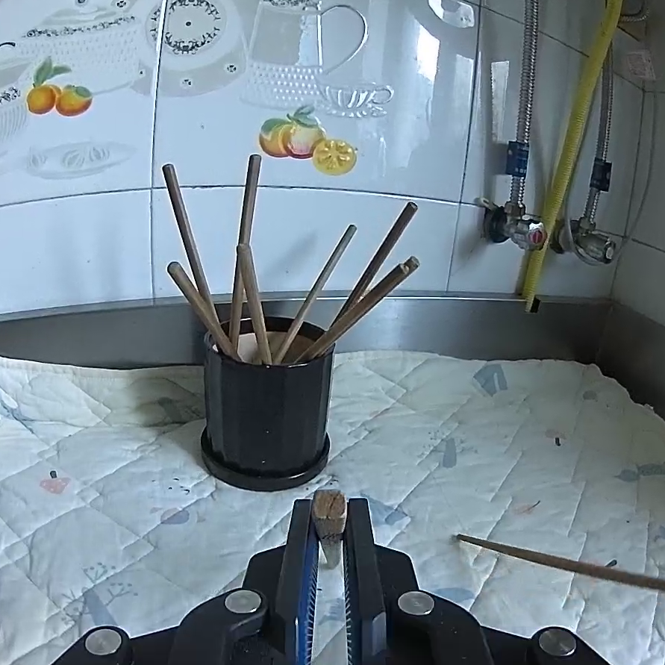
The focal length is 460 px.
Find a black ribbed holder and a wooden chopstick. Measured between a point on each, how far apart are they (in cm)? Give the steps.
Black ribbed holder: at (265, 437), depth ≈ 35.1 cm
Wooden chopstick: at (319, 285), depth ≈ 40.2 cm
Gap across the image ≈ 13.6 cm
Depth gap = 40.2 − 35.1 = 5.1 cm
Straight-line distance = √(gap across the image² + depth gap²) = √(13.6² + 5.1²) = 14.5 cm
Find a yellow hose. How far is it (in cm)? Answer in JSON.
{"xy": [580, 110], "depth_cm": 40.4}
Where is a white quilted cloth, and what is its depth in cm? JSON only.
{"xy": [74, 507], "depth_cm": 31.2}
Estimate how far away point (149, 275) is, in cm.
41.2
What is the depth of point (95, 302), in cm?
40.2
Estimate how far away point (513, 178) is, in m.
0.454
